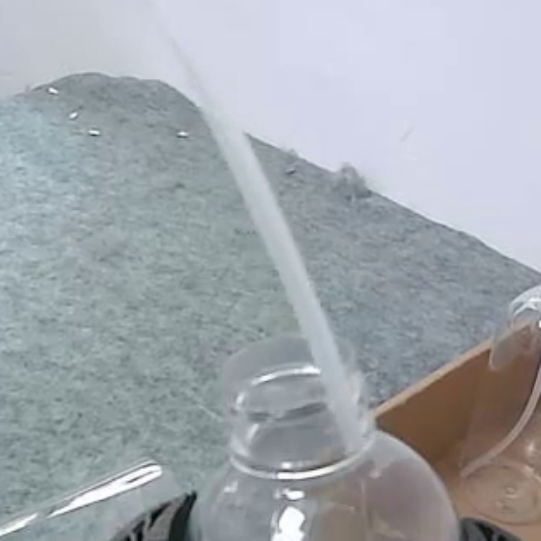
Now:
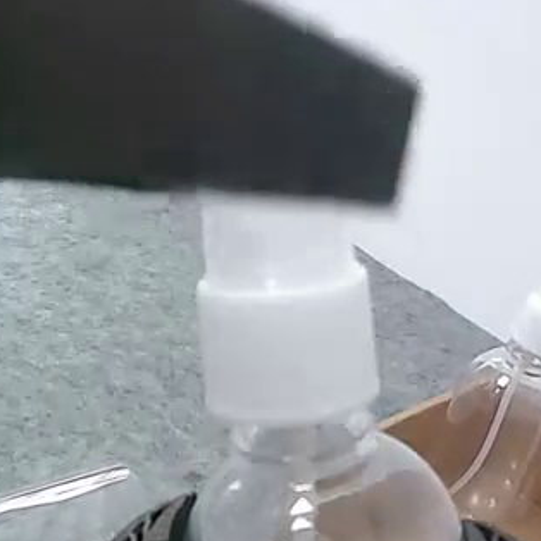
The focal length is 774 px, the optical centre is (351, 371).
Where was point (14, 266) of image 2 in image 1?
[32, 265]
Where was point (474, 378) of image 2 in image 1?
[514, 322]
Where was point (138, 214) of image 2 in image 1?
[151, 193]
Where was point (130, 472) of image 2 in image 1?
[162, 467]
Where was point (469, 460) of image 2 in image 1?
[520, 408]
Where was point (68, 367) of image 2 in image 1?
[95, 363]
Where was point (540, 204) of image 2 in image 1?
out of view
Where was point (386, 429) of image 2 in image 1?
[425, 389]
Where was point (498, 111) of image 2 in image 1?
[512, 26]
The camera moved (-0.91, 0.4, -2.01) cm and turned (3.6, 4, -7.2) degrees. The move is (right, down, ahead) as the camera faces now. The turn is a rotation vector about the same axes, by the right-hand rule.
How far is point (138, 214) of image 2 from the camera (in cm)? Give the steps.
In image 1: (151, 193)
Lens distortion: small
Without the rotation = (151, 193) rotated by (-3.6, -4, 7.2) degrees = (117, 213)
Disparity in x = 117 − 138 = -21 px
Pixels from centre = 117 − 351 = -234 px
Depth = (focal length × move right − pixels from centre × move ahead) / disparity = (774 × (-0.91) − (-234) × (-2.01)) / (-21) = (-704.34 − 470.34) / (-21) = -1174.68 / (-21) = 55.9 cm
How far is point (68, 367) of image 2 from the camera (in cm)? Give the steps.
In image 1: (95, 363)
Lens distortion: small
Without the rotation = (95, 363) rotated by (-3.6, -4, 7.2) degrees = (34, 376)
Disparity in x = 34 − 68 = -34 px
Pixels from centre = 34 − 351 = -317 px
Depth = (focal length × move right − pixels from centre × move ahead) / disparity = (774 × (-0.91) − (-317) × (-2.01)) / (-34) = (-704.34 − 637.17) / (-34) = -1341.51 / (-34) = 39.5 cm
